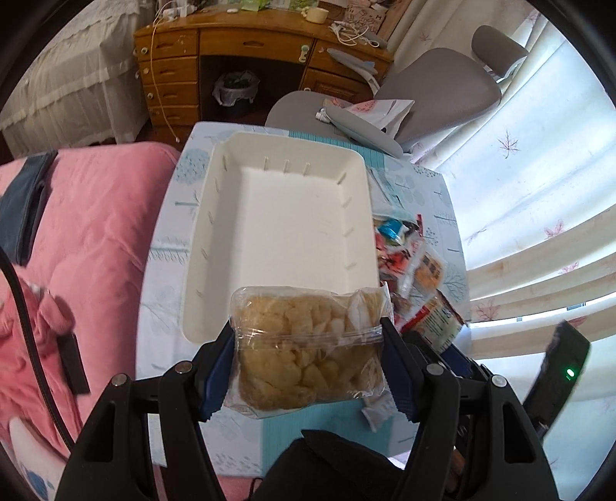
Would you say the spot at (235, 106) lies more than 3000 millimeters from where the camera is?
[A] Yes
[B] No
B
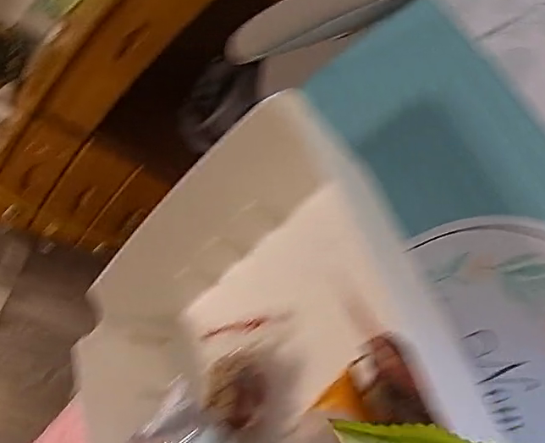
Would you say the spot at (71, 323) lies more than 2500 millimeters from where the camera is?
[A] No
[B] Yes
A
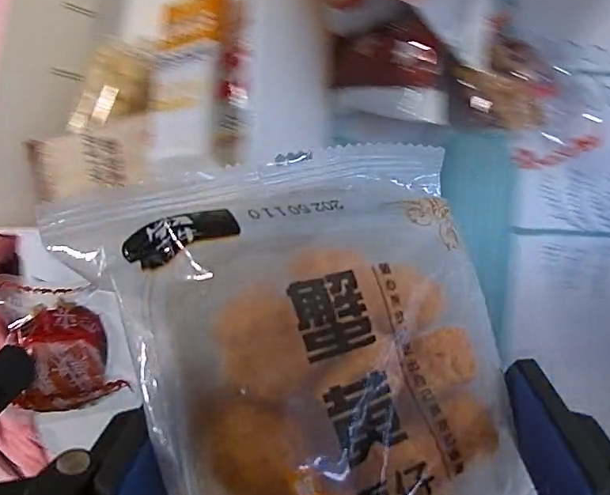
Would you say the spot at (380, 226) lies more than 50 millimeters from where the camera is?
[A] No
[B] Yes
B
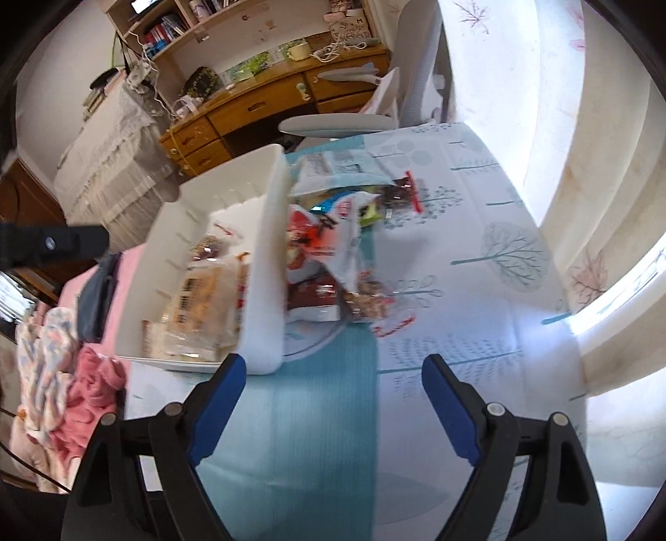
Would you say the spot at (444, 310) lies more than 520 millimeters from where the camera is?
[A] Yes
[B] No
B
